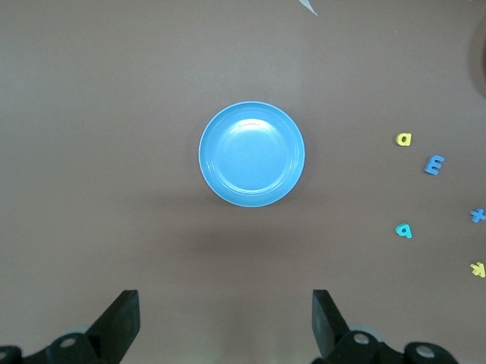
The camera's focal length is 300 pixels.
Measured across, the blue plate comes to 19.9 cm.
